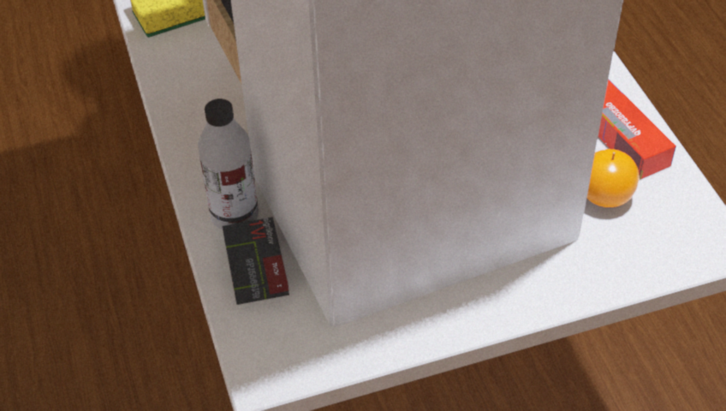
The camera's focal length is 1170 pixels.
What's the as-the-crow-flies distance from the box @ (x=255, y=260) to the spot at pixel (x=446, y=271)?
0.7ft

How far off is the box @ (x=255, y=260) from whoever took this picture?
4.2ft

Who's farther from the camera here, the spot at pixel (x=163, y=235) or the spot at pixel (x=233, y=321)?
The spot at pixel (x=163, y=235)

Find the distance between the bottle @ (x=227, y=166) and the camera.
4.1ft

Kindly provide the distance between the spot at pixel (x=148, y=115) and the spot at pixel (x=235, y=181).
0.8ft

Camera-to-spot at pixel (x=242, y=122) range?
4.8ft

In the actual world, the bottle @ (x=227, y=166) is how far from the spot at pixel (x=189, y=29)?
1.3ft

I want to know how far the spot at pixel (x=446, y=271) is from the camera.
4.1ft

